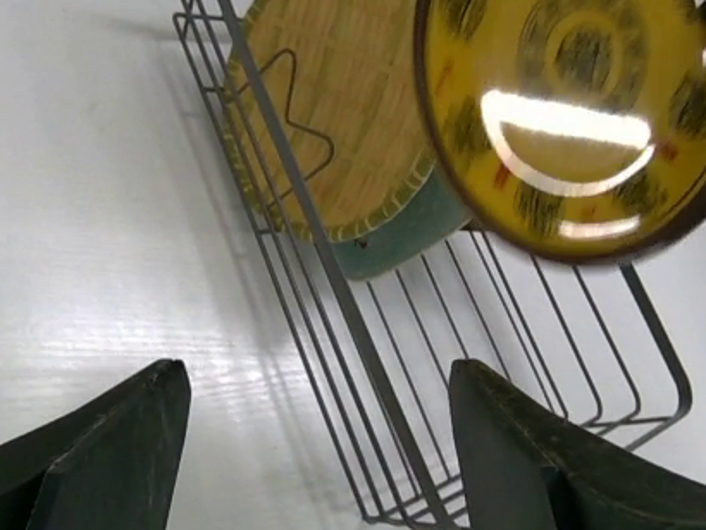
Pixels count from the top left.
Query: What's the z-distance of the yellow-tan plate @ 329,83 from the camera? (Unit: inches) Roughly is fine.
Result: 16 in.
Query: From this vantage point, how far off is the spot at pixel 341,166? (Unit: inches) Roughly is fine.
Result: 16 in.
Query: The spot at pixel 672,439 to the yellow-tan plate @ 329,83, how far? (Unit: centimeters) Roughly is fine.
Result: 45 cm.
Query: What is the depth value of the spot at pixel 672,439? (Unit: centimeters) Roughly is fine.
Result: 61 cm.
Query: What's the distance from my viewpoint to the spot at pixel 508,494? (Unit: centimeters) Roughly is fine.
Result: 10 cm.
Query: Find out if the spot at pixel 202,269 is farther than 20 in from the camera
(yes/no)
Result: No.
